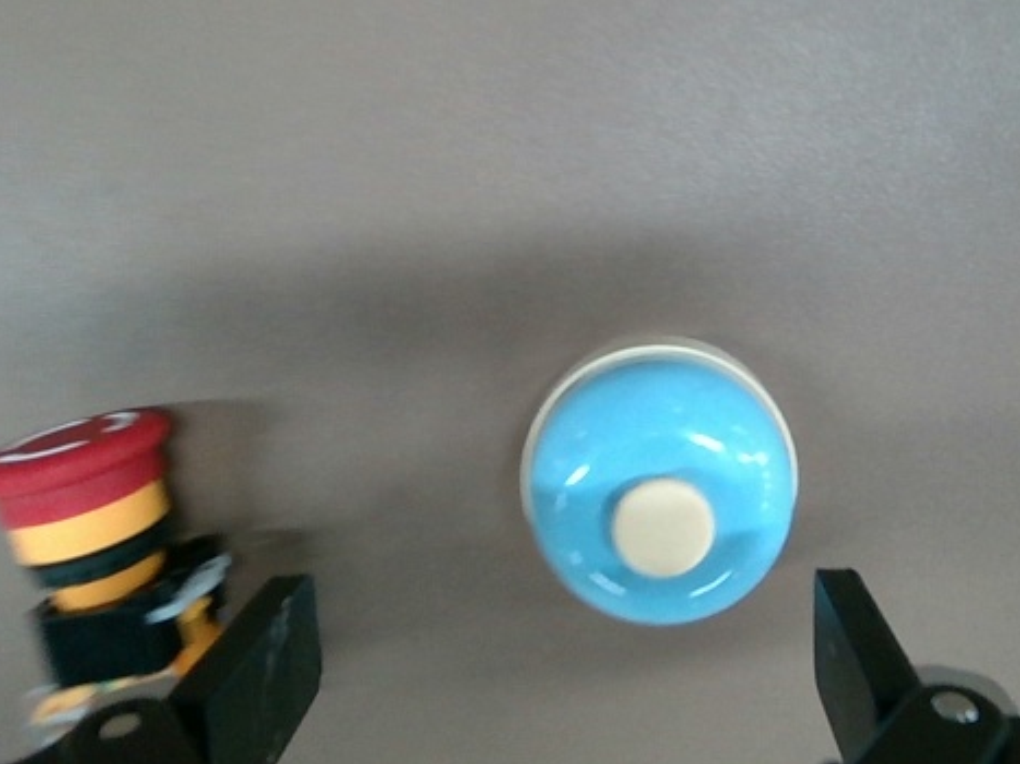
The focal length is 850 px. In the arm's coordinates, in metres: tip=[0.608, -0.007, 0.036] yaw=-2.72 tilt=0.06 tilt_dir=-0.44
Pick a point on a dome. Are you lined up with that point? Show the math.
Dome: at (660, 496)
Going straight down, the gripper lands at: (570, 561)
Error right in the image: about 0.019 m
Error up in the image: about 0.017 m
Image right, in the arm's axes = (cos(yaw), sin(yaw)) = (cos(-2.72), sin(-2.72)) = (-0.912, -0.409)
Image up, in the arm's axes = (-sin(yaw), cos(yaw)) = (0.409, -0.912)
Move = error right * image right + error up * image up = 0.019 * (-0.912, -0.409) + 0.017 * (0.409, -0.912) = (-0.010, -0.023) m
Target = tip + move = (0.608, -0.007) + (-0.010, -0.023) = (0.598, -0.030) m
Distance to move = sqrt((-0.010)^2 + (-0.023)^2) = 0.025 m
Lined up (within 0.02 m)? 0.025 >= 0.02, so no
